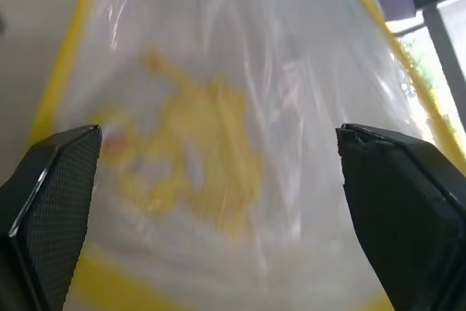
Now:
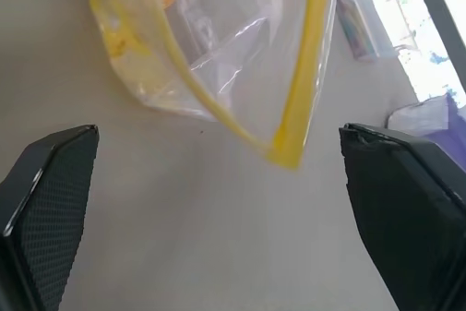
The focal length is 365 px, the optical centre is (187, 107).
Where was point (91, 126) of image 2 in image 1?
on the gripper
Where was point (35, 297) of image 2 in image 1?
on the gripper
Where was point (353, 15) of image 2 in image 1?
hidden
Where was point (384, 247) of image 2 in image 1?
on the gripper
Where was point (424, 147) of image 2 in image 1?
on the gripper
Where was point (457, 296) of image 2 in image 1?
on the gripper
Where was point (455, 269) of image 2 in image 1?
on the gripper
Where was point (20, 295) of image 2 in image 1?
on the gripper
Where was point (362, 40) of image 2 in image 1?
hidden
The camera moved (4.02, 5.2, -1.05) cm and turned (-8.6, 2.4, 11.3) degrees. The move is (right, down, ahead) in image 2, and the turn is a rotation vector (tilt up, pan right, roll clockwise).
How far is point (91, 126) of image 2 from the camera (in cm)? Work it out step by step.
Same point in image 1: it moves with the camera, so can't triangulate
Estimated depth ≈ 10.0 cm
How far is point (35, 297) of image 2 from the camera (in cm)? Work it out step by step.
Same point in image 1: it moves with the camera, so can't triangulate
Estimated depth ≈ 6.3 cm
